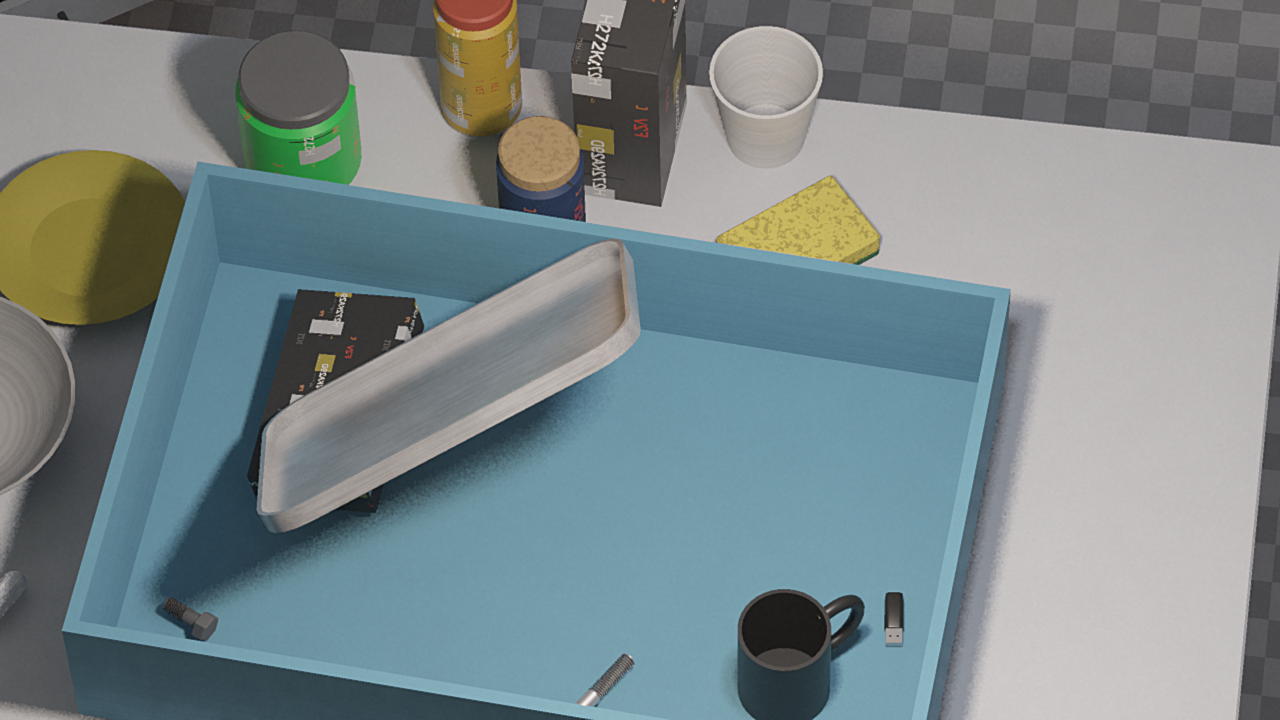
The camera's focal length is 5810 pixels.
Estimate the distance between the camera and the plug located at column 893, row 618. That's 4.14 meters.
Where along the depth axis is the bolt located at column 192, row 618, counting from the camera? 4.15 meters from the camera.
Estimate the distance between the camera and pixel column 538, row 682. 4.13 meters.
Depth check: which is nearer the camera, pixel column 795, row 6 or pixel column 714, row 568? Looks like pixel column 714, row 568.
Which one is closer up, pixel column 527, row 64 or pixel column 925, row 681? Closer: pixel column 925, row 681
